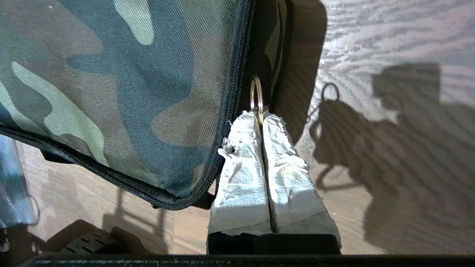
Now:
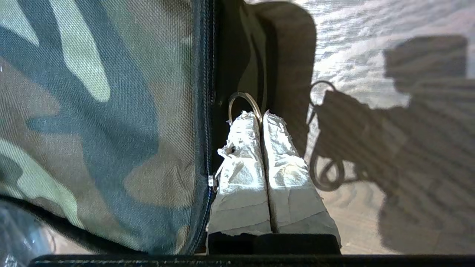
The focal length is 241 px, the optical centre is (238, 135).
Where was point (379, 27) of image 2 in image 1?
[387, 15]
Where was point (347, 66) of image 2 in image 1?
[355, 47]
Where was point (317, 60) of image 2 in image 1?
[328, 39]
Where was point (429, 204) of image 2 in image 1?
[410, 179]
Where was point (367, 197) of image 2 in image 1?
[356, 170]
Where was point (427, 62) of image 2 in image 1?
[425, 51]
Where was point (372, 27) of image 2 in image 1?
[381, 14]
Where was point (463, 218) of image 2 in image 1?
[437, 193]
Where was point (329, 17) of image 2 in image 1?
[344, 1]
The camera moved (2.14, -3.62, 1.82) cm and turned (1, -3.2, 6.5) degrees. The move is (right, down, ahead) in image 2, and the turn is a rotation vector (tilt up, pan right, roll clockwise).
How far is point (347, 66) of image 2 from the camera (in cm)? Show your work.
Match in image 1: (355, 47)
Lens distortion: small
Without the rotation = (355, 47) rotated by (-1, 3.2, -6.5) degrees = (360, 36)
Shift in y = 36 - 66 = -30 px
Pixels from centre = 36 - 135 = -99 px
Depth = (focal length * move down - pixels from centre * move ahead) / shift = (241 * (-3.62) - (-99) * 1.82) / (-30) = (-872.42 - (-180.18)) / (-30) = -692.24 / (-30) = 23.1 cm
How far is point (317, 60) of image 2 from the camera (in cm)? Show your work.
Match in image 1: (328, 39)
Lens distortion: small
Without the rotation = (328, 39) rotated by (-1, 3.2, -6.5) degrees = (331, 31)
Shift in y = 31 - 60 = -29 px
Pixels from centre = 31 - 135 = -104 px
Depth = (focal length * move down - pixels from centre * move ahead) / shift = (241 * (-3.62) - (-104) * 1.82) / (-29) = (-872.42 - (-189.28)) / (-29) = -683.14 / (-29) = 23.6 cm
